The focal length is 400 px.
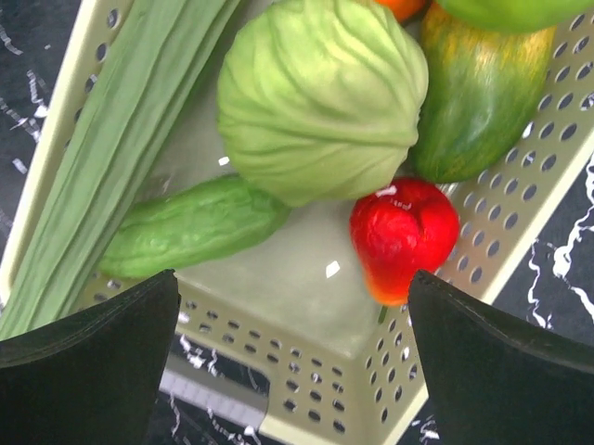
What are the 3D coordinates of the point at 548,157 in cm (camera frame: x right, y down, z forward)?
(11.3, -2.9, 17.9)

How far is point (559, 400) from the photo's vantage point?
0.207 feet

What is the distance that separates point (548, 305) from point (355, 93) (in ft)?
0.700

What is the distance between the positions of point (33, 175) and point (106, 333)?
113mm

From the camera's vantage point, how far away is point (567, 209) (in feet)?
0.824

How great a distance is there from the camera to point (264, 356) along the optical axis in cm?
23.8

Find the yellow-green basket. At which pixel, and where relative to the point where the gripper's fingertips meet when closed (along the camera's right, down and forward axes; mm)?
(341,370), offset (30, 76, 111)

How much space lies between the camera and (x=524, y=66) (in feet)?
0.590

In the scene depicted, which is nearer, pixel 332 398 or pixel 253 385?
pixel 332 398

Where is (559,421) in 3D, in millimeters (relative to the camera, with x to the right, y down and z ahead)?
(42, 32, 63)

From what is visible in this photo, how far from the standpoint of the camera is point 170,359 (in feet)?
0.651

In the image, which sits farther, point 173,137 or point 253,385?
point 253,385

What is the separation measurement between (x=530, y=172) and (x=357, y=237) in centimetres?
8.7

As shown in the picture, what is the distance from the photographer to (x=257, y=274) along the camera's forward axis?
0.879ft

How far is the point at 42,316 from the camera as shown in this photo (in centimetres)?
17.0

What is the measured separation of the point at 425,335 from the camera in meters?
0.128

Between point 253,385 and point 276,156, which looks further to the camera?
point 253,385

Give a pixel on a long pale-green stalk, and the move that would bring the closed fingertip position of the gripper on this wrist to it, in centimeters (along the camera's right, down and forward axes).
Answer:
[117,158], offset (-7.5, -4.8, 2.1)

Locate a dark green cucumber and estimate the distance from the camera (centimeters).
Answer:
(199, 226), 21.9 centimeters

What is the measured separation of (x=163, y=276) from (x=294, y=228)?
5.08 inches
